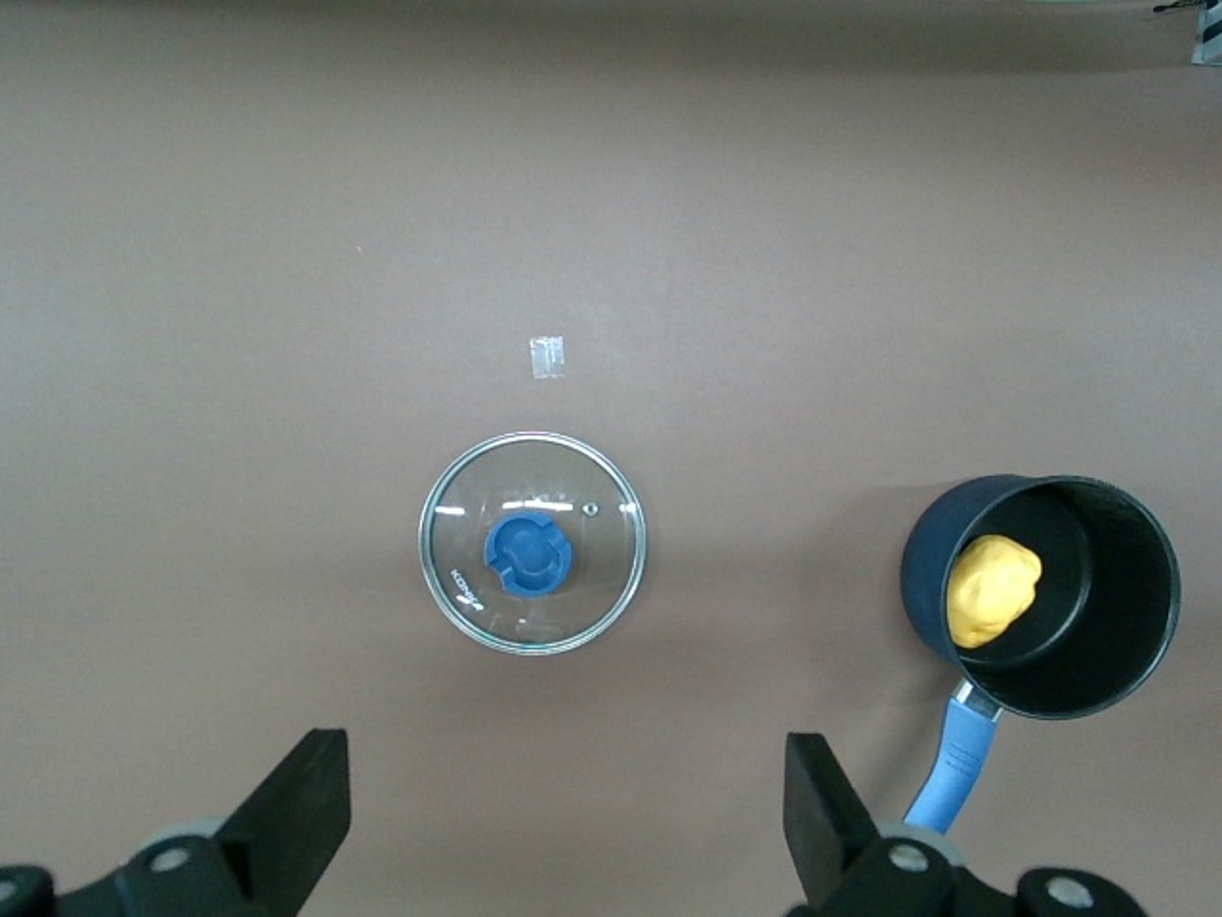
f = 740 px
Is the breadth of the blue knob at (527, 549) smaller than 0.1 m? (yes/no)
yes

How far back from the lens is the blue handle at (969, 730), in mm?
506 mm

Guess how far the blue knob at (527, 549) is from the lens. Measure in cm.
52.2 cm

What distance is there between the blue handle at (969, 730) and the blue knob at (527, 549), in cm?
33.0 cm

